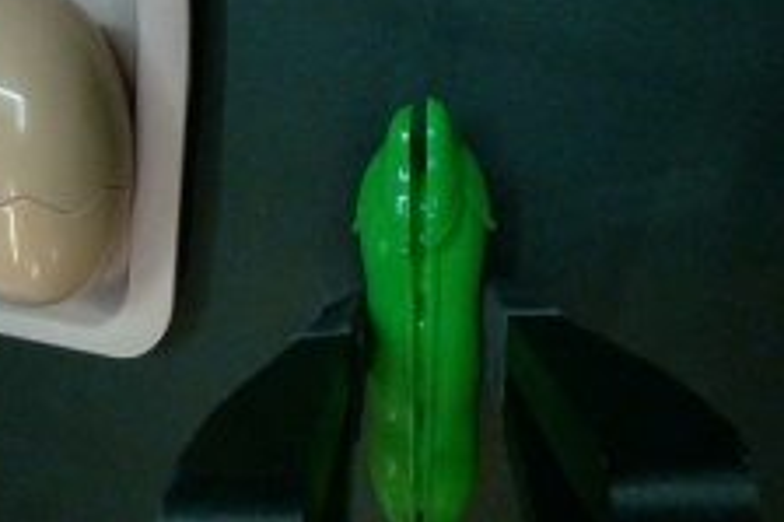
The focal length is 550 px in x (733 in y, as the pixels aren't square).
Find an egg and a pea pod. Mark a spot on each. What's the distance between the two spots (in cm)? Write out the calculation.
Egg: at (40, 120), depth ≈ 12.4 cm
Pea pod: at (425, 215), depth ≈ 12.2 cm
Difference in the image plane ≈ 8.9 cm
Depth difference = 12.4 − 12.2 = 0.2 cm
Total distance = √(difference in the image plane² + depth difference²) = √(8.9² + 0.2²) = 8.9 cm
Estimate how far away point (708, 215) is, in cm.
14.5
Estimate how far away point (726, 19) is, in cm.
13.4
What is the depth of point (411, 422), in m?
0.13
